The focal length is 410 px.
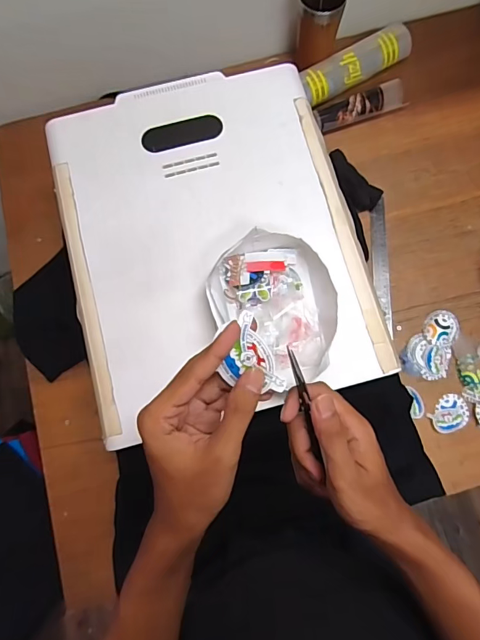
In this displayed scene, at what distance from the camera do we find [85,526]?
2.203 ft

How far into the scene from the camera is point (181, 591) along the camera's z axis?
1.063 ft

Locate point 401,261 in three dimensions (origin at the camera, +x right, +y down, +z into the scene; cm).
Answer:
(29.4, -10.6, 75.2)

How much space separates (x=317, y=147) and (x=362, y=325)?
275 millimetres

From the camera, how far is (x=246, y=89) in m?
0.630

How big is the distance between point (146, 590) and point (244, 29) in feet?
3.066

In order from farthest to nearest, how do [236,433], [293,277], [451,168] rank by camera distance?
[451,168]
[293,277]
[236,433]

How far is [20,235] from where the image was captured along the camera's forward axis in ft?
2.575

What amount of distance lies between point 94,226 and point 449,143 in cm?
66.7

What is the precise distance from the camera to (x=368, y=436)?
0.330 m

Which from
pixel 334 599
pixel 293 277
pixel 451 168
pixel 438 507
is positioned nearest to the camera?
pixel 334 599

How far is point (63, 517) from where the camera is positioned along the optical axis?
656 mm

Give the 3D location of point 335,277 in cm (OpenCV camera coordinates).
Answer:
(13.3, -5.9, 57.5)

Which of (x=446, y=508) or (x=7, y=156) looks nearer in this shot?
(x=7, y=156)

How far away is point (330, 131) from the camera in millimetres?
807

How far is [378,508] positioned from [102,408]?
0.367m

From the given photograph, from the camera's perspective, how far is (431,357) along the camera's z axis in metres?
0.705

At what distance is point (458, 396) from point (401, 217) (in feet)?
1.099

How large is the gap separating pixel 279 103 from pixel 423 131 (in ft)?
1.150

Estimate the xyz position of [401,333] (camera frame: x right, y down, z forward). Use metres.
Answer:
(0.284, 0.023, 0.727)

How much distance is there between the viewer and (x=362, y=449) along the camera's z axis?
0.325m

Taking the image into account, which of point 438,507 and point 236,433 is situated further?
point 438,507

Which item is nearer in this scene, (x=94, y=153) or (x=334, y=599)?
(x=334, y=599)
